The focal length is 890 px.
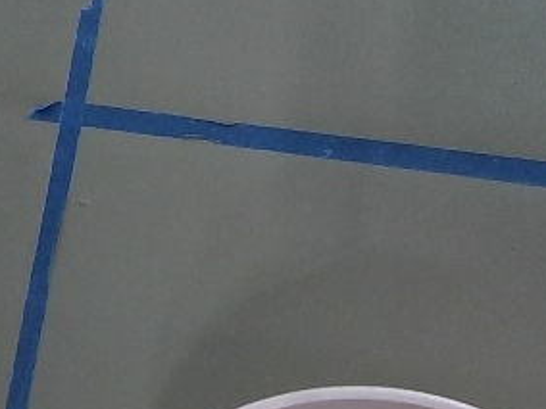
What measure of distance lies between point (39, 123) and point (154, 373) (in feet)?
0.392

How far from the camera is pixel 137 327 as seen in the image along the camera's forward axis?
378 mm

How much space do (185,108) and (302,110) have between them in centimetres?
5.1

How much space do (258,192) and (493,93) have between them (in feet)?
0.341

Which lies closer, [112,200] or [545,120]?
[545,120]

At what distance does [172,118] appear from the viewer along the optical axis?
38.4 centimetres

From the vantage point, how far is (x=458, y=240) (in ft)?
1.133

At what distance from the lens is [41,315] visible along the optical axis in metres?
0.391

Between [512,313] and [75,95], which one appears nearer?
[512,313]

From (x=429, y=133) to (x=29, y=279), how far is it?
0.592 feet

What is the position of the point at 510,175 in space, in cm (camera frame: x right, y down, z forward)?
(9.3, -1.1, 34.2)

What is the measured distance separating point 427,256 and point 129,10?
16.7 centimetres

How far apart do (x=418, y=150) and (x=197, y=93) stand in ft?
0.319

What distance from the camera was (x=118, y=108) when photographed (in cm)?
39.1

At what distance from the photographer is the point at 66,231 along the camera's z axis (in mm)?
392

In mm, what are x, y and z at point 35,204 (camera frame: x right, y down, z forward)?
(-100, 0, 397)

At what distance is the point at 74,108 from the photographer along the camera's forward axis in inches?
15.64

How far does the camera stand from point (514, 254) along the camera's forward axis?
339 millimetres

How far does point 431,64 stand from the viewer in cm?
35.6

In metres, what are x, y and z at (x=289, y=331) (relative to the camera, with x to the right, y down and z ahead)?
(0.007, 0.051, 0.360)

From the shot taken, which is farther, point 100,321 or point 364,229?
point 100,321
